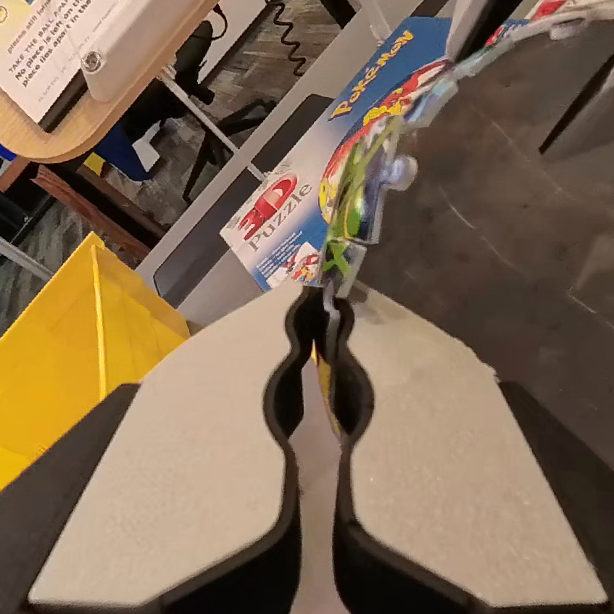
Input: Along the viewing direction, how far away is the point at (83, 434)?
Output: 8.5 centimetres
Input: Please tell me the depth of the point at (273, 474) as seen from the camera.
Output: 7.7 centimetres
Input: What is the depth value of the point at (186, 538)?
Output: 6.9 centimetres
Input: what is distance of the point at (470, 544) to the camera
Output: 6.7 centimetres
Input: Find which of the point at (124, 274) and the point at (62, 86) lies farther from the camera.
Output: The point at (124, 274)
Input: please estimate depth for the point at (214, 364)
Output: 9.9 centimetres
